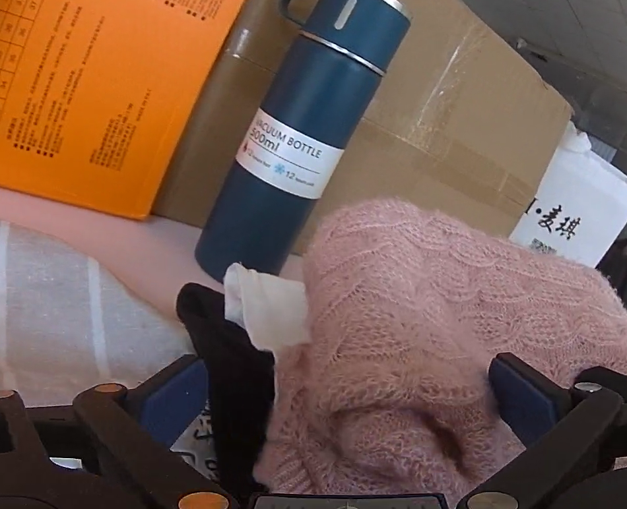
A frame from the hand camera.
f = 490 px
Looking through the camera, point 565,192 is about 0.620 m away.
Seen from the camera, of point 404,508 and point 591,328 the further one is point 591,328.
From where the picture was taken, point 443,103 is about 0.429 m away.
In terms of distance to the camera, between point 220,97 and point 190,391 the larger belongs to point 220,97.
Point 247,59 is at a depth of 0.332 m.
